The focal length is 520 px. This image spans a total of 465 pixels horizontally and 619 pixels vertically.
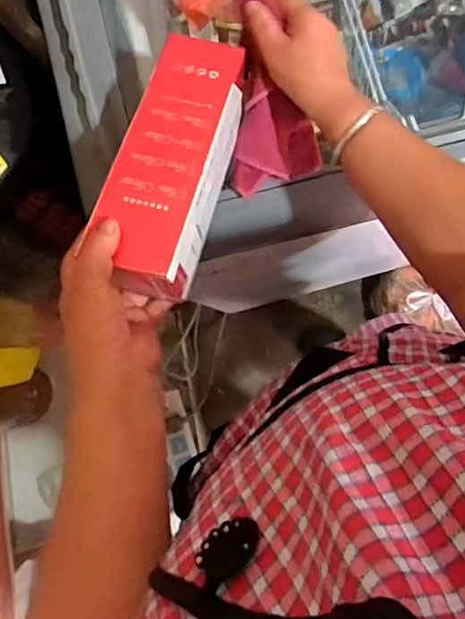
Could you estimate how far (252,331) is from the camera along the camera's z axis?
1254 mm

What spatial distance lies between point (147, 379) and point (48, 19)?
14.41 inches

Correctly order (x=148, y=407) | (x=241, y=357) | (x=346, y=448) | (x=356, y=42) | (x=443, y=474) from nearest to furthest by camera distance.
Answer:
1. (x=443, y=474)
2. (x=346, y=448)
3. (x=148, y=407)
4. (x=356, y=42)
5. (x=241, y=357)

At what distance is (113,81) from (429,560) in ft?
1.530

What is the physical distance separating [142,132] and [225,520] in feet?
0.901

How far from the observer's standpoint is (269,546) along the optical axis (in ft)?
0.819

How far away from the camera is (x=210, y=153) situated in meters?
0.396

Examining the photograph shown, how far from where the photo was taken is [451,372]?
9.90 inches

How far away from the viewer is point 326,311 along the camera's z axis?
4.217 ft

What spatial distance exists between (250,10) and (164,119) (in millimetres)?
115

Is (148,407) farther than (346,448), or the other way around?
(148,407)

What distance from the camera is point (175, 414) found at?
3.938 ft

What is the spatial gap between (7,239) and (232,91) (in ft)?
1.399

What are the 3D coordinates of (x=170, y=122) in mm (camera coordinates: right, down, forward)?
(-48, -149, 399)

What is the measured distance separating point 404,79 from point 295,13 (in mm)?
384

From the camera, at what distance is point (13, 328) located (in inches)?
23.36

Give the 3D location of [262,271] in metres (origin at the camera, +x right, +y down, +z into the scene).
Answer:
(0.068, -0.088, 1.093)

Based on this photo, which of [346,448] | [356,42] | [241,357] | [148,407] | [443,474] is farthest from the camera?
[241,357]

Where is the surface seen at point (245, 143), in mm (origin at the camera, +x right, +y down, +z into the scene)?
(13, -155, 466)

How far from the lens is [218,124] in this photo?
40.0 centimetres

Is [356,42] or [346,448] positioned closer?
[346,448]

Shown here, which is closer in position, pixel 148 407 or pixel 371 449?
pixel 371 449

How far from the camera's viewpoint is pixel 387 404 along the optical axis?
0.247 metres
